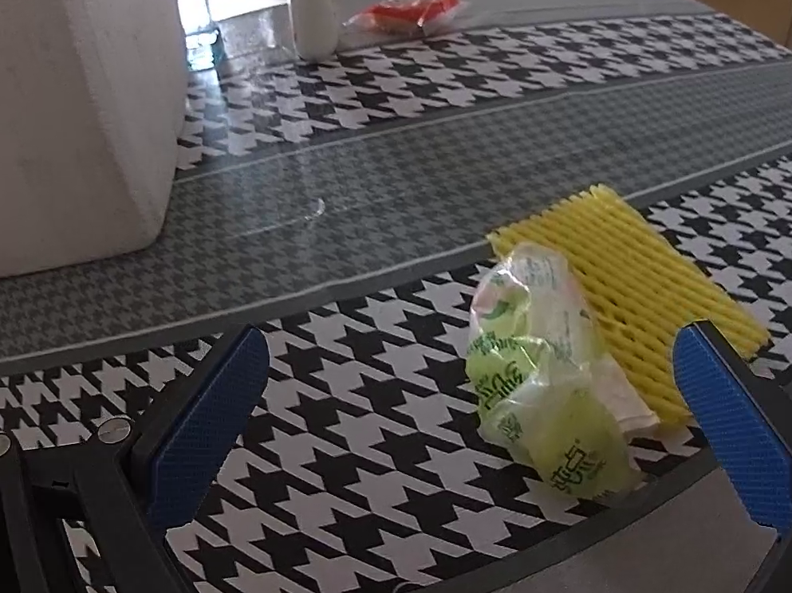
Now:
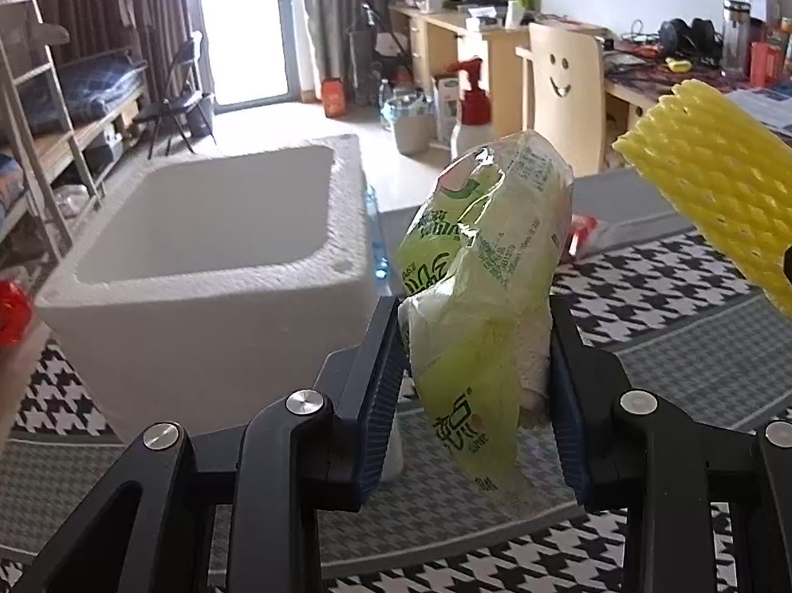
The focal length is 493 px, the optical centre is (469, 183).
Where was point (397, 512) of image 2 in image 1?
[141, 285]
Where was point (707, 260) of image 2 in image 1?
[590, 45]
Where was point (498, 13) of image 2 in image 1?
out of view
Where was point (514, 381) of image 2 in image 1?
moved
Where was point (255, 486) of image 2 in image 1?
on the gripper
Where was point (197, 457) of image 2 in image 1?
on the gripper
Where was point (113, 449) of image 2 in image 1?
out of view
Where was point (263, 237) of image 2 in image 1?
hidden
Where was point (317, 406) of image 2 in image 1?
on the gripper
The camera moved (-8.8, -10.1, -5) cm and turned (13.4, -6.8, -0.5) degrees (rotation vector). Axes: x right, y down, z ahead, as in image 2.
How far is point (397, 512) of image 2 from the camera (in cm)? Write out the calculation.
In image 1: (141, 285)
Lens distortion: too large to triangulate
Depth ≈ 23.8 cm
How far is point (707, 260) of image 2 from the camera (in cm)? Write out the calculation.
In image 1: (590, 45)
Lens distortion: too large to triangulate
Depth ≈ 45.6 cm
